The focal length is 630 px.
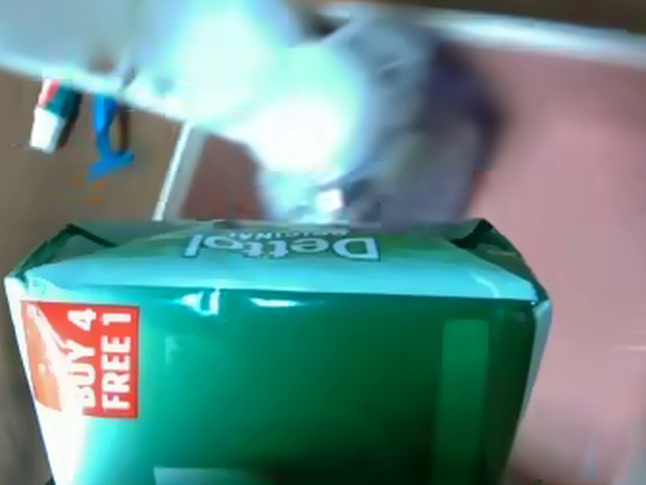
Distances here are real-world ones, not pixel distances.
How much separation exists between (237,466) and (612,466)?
0.767 ft

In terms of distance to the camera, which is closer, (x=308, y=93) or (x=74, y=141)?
(x=308, y=93)

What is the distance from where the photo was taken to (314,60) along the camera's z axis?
177 millimetres

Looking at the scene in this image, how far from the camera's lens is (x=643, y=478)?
0.25 metres

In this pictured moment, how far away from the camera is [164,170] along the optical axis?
378 mm

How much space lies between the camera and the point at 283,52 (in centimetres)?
17.1

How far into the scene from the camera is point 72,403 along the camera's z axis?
61 millimetres

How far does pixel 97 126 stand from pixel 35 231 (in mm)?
97

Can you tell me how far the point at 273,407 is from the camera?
61mm

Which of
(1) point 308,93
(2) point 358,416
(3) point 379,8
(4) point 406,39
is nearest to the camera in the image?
(2) point 358,416

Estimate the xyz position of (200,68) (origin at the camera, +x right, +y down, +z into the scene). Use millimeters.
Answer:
(-33, -47, 169)

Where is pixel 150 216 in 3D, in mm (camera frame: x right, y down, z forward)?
(-106, -16, 378)

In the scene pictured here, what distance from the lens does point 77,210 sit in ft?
1.34

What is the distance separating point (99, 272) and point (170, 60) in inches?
4.75

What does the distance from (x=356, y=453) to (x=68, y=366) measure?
0.03 m

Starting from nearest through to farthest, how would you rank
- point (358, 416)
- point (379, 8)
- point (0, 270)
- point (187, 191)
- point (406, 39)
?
point (358, 416), point (406, 39), point (187, 191), point (379, 8), point (0, 270)

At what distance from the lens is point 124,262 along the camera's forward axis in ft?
0.20

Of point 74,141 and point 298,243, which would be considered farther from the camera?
point 74,141

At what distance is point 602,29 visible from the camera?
0.28 meters

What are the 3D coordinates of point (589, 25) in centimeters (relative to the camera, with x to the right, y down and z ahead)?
(11.4, -9.3, 27.9)

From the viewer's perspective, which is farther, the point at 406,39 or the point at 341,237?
the point at 406,39

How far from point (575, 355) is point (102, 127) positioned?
0.30 meters

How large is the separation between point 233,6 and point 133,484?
0.432 ft
